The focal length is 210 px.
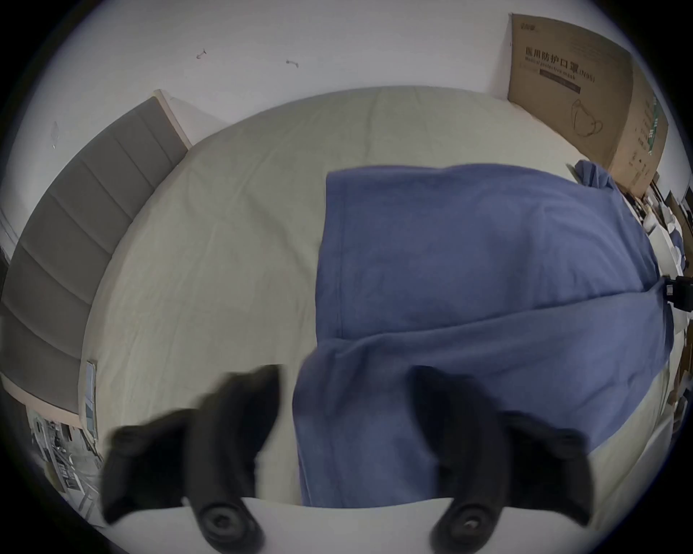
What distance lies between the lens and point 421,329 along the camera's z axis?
128 mm

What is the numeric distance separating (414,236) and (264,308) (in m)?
0.138

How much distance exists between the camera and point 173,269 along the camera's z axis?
20.8cm

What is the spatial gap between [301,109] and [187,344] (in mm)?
646

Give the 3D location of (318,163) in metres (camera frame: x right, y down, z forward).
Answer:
(-0.039, -0.158, 0.254)

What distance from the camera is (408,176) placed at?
209 millimetres

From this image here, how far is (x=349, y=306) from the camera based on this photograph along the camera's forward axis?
14.5 centimetres

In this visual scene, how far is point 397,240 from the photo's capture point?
16.7cm

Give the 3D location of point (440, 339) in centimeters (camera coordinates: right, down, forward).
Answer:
(6.1, 4.0, 12.0)

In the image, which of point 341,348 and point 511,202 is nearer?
point 341,348

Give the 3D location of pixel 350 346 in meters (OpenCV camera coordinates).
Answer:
(0.002, 0.045, 0.128)

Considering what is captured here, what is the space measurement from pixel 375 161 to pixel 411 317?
0.203m

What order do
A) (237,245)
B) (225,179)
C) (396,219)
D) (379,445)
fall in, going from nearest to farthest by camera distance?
(379,445) → (396,219) → (237,245) → (225,179)

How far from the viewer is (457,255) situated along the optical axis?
5.91 inches

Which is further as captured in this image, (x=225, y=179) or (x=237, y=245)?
(x=225, y=179)

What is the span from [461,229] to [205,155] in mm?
680

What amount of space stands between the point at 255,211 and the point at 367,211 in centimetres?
13.4

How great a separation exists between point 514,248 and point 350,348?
6.51 inches

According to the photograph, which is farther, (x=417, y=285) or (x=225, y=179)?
(x=225, y=179)

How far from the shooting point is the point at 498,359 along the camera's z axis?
0.341ft

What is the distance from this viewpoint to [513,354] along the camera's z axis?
0.103 metres

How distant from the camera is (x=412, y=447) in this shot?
0.294 ft

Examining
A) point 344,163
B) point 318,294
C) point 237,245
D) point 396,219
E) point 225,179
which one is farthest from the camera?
point 225,179
